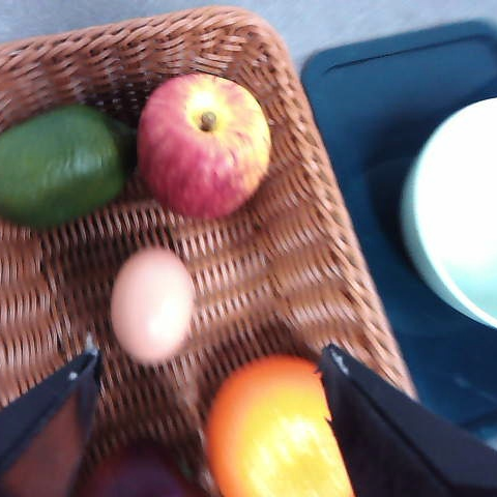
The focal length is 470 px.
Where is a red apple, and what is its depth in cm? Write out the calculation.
Pixel: (203, 143)
Edges: (205, 74), (205, 218)
Size in the image = 218 - 74 = 144 px
True size ≈ 7.4 cm
Distance from the camera = focal length * true size / size in the image = 470 * 7.4 / 144 = 24.2 cm
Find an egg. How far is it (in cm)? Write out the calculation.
Pixel: (152, 304)
Edges: (153, 247), (153, 364)
Size in the image = 364 - 247 = 117 px
True size ≈ 6.2 cm
Distance from the camera = focal length * true size / size in the image = 470 * 6.2 / 117 = 24.9 cm
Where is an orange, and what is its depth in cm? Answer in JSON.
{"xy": [278, 433], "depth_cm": 21.7}
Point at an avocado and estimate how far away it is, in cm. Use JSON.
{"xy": [55, 165], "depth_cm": 22.9}
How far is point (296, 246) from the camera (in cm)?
26.8
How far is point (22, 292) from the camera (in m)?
0.251
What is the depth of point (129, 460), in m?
0.216
